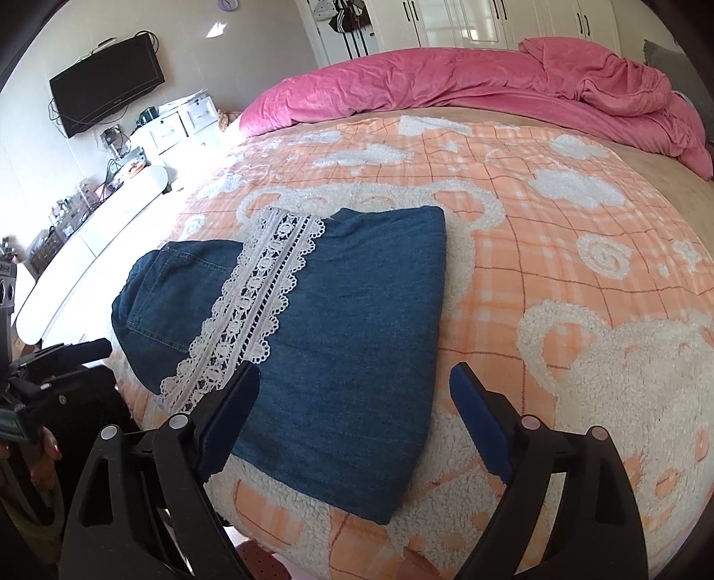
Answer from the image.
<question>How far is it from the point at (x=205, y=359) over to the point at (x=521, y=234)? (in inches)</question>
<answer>It's about 11.1 inches.</answer>
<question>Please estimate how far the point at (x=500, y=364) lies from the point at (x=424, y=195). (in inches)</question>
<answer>~8.4 inches</answer>
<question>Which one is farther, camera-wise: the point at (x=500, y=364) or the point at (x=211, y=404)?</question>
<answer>My answer is the point at (x=500, y=364).</answer>
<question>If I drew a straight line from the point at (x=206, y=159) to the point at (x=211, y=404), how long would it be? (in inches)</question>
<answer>~69.8 inches</answer>
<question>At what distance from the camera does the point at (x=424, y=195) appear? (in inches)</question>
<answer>It's about 11.5 inches away.</answer>
